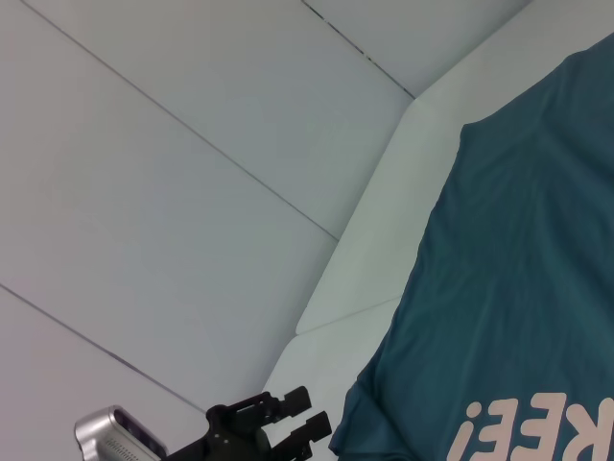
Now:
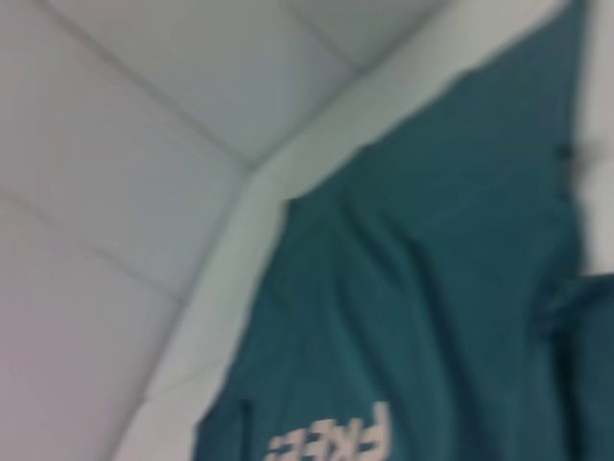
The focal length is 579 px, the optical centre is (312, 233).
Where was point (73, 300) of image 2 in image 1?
[226, 228]
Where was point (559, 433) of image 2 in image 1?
out of view
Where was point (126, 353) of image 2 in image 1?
[276, 287]
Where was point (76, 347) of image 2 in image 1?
[228, 277]
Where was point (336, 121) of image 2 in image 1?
[525, 29]
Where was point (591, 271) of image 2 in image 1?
out of view
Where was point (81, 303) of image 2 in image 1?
[233, 233]
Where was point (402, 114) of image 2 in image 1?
out of view
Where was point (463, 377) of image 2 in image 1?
out of view
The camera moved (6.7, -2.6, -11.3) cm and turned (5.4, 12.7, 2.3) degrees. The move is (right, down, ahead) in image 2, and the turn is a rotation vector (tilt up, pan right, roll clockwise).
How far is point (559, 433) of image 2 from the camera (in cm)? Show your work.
Match in image 1: out of view, so can't triangulate
Depth by eye ~ 32.6 cm
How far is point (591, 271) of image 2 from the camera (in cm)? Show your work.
Match in image 1: out of view, so can't triangulate
Depth by eye ~ 38.0 cm
